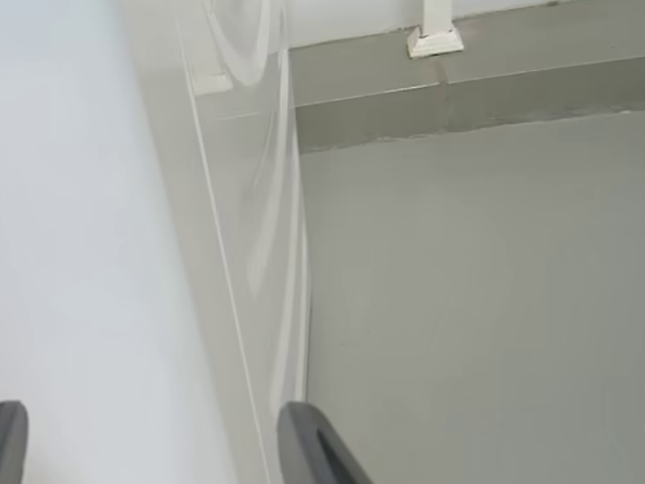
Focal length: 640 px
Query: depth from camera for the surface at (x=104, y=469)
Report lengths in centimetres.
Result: approximately 26cm
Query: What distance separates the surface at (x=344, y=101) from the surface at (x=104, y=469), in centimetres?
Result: approximately 73cm
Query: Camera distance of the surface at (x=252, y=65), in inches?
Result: approximately 14in
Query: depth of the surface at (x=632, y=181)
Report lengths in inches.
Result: approximately 32in
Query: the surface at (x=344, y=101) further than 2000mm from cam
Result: no
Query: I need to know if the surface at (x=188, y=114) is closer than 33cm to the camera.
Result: yes
